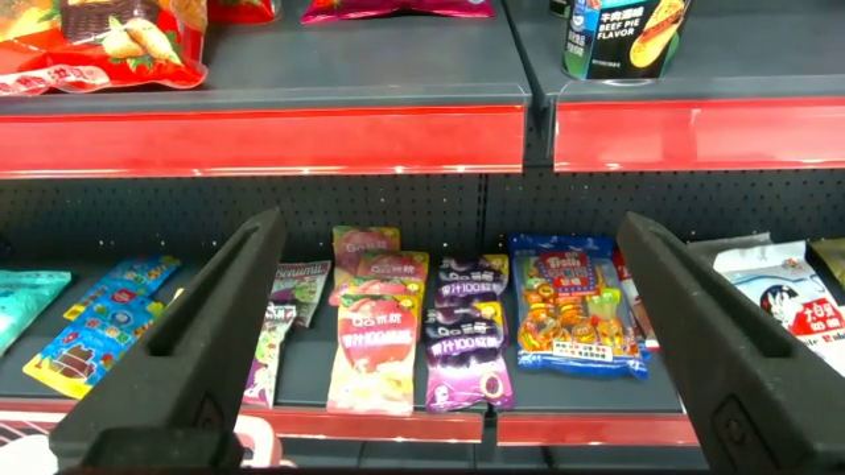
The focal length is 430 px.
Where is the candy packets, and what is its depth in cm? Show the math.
Location: (462, 337)
Edge pixels: (426, 359), (500, 354)
Size in the image = √((500 - 426)² + (359 - 354)²) = 74 px
Physical size ≈ 9.8 cm
Depth = focal length · physical size / size in the image = 430 · 9.8 / 74 = 56.9 cm
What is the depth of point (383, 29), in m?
0.363
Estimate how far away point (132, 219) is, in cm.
72.3
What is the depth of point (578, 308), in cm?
60.0
